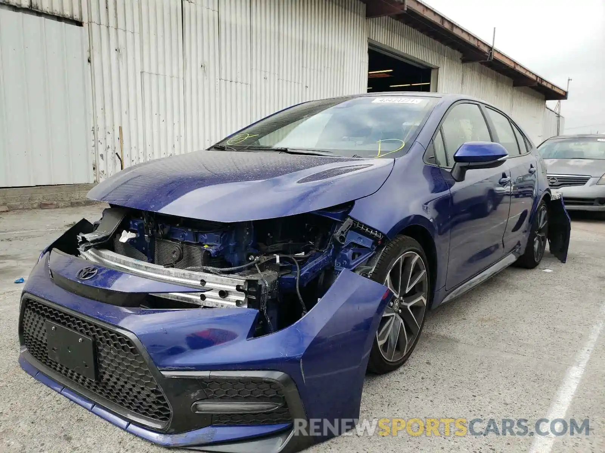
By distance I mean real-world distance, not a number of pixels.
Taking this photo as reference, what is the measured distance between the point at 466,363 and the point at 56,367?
210cm

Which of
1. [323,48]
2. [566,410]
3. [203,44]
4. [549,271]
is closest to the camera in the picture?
[566,410]

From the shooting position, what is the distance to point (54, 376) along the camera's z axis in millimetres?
2031

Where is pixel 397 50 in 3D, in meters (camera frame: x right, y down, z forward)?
(2.76, -5.15, 13.55)

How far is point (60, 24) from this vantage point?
6555 millimetres

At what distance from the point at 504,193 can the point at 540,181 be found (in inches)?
48.2

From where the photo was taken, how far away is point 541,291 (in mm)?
4031

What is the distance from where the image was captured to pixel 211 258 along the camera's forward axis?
2.00 m

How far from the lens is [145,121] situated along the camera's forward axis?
764 cm

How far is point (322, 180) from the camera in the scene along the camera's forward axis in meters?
2.06

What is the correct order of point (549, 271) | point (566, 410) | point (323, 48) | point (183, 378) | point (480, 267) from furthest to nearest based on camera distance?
point (323, 48) → point (549, 271) → point (480, 267) → point (566, 410) → point (183, 378)

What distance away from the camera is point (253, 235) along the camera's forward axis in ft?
6.64

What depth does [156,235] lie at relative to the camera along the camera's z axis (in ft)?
7.11

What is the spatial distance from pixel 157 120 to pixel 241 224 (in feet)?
21.2

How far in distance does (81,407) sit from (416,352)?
5.94ft

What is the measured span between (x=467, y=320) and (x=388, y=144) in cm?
148

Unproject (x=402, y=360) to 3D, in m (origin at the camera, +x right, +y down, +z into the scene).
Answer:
(0.54, 0.72, 2.48)

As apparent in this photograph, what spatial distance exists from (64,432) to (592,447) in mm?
2186

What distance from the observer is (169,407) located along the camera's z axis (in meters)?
1.70

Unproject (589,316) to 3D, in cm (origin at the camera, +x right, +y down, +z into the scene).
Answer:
(212, 67, 344)

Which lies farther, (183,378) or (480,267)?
(480,267)

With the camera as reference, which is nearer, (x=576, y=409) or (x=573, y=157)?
(x=576, y=409)
